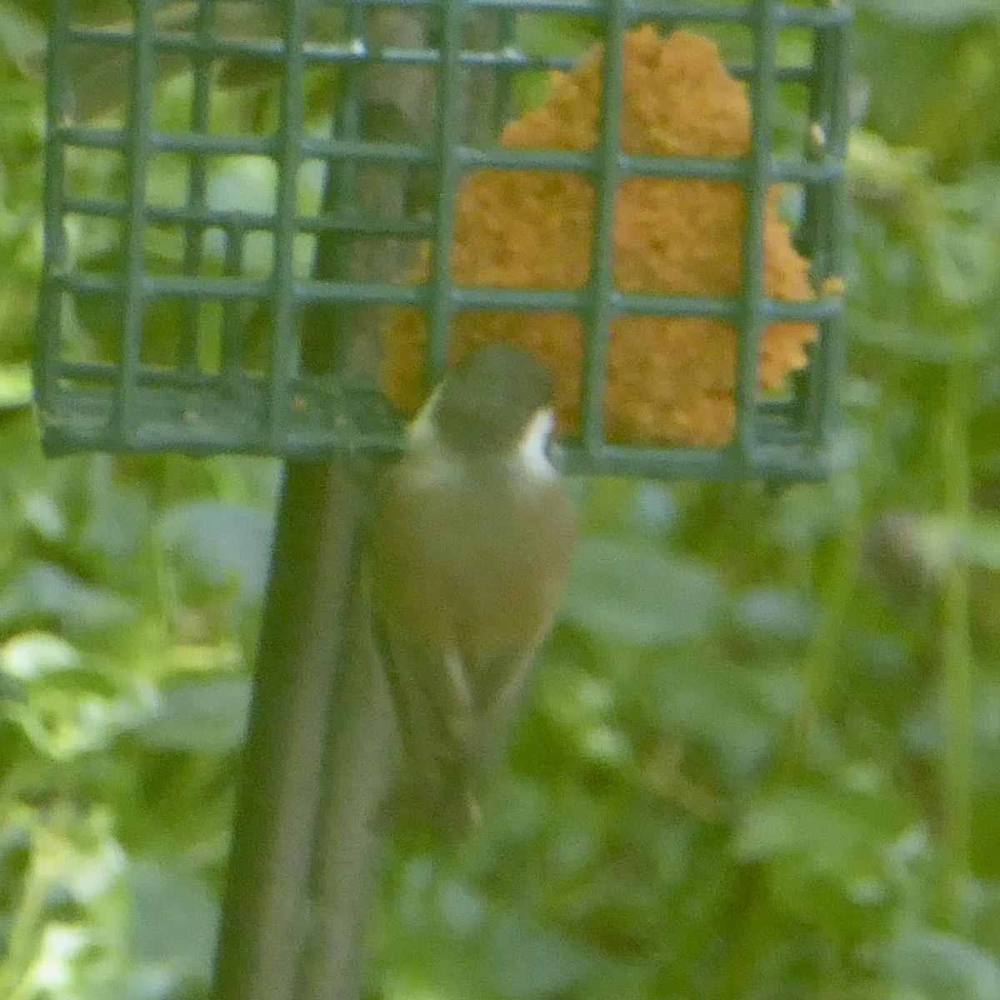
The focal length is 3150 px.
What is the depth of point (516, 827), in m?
1.085
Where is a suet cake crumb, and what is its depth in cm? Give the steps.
Location: (646, 250)
Edge pixels: (562, 430), (694, 34)
Size in the image = sqrt((694 - 562)^2 + (430 - 34)^2) = 417 px
Actual size: about 9.4 cm
Depth = focal length * actual size / size in the image = 3150 * 9.4 / 417 = 71.0 cm
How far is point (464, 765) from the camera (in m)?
0.746
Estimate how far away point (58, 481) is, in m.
0.881
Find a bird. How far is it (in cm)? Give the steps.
Location: (468, 572)
Edge pixels: (436, 828), (496, 344)
Size in the image = sqrt((496 - 436)^2 + (828 - 344)^2) = 488 px
Actual size: about 11.3 cm
Depth = focal length * actual size / size in the image = 3150 * 11.3 / 488 = 72.9 cm
